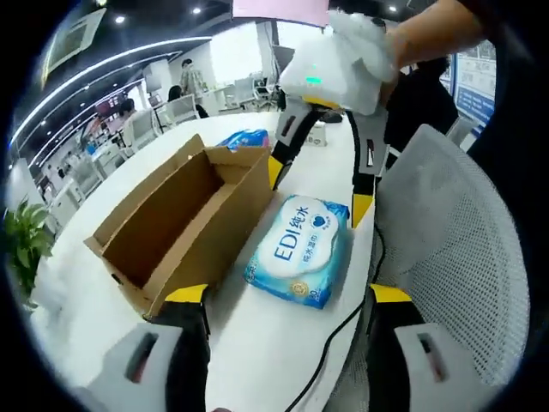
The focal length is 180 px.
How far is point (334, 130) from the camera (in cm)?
56.5
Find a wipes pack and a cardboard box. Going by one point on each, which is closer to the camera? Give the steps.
Wipes pack: at (294, 263), depth ≈ 17.6 cm
Cardboard box: at (176, 233), depth ≈ 28.4 cm
Depths: 17.6 < 28.4
Answer: wipes pack
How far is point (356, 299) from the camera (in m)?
0.192
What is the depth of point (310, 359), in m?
0.146
